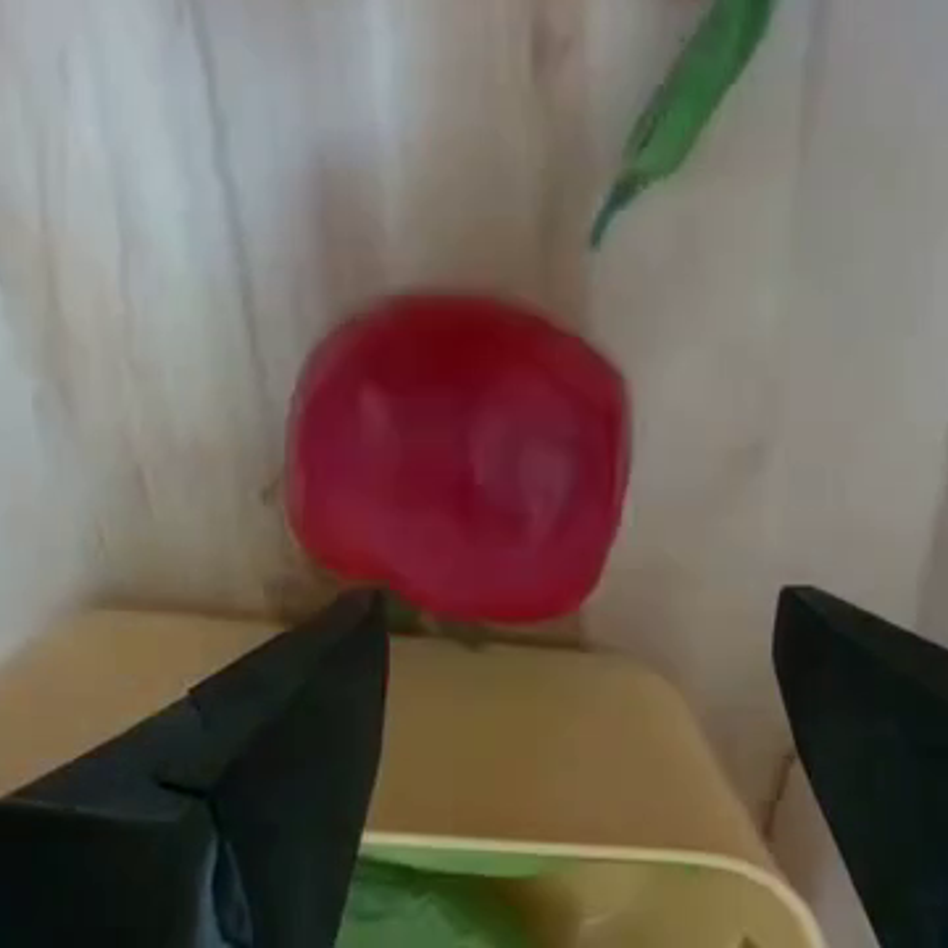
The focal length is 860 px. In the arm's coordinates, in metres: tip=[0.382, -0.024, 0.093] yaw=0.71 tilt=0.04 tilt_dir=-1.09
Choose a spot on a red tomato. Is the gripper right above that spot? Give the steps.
Red tomato: pixel (462, 409)
Spot straight below the gripper: (561, 473)
Offset right in the picture ~ -0.019 m
Offset up in the picture ~ 0.012 m
Picture right, in the arm's axes = (cos(yaw), sin(yaw)) = (cos(0.71), sin(0.71)) = (0.758, 0.652)
Picture up, in the arm's axes = (-sin(yaw), cos(yaw)) = (-0.652, 0.758)
Move = offset right * picture right + offset up * picture up = -0.019 * (0.758, 0.652) + 0.012 * (-0.652, 0.758) = (-0.022, -0.003) m
Goal = tip + move = (0.382, -0.024) + (-0.022, -0.003) = (0.360, -0.027) m
Length of the move = sqrt((-0.022)**2 + (-0.003)**2) = 0.022 m
Lined up (within 0.02 m)? 0.022 >= 0.02, so no
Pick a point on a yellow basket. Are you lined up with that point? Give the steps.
Yellow basket: pixel (551, 772)
Spot straight below the gripper: (561, 473)
Offset right in the picture ~ -0.001 m
Offset up in the picture ~ -0.061 m
Picture right, in the arm's axes = (cos(yaw), sin(yaw)) = (cos(0.71), sin(0.71)) = (0.758, 0.652)
Picture up, in the arm's axes = (-sin(yaw), cos(yaw)) = (-0.652, 0.758)
Move = offset right * picture right + offset up * picture up = -0.001 * (0.758, 0.652) + (-0.061) * (-0.652, 0.758) = (0.039, -0.047) m
Goal = tip + move = (0.382, -0.024) + (0.039, -0.047) = (0.421, -0.071) m
Length of the move = sqrt(0.039**2 + (-0.047)**2) = 0.061 m
Lined up (within 0.02 m)? 0.061 >= 0.02, so no
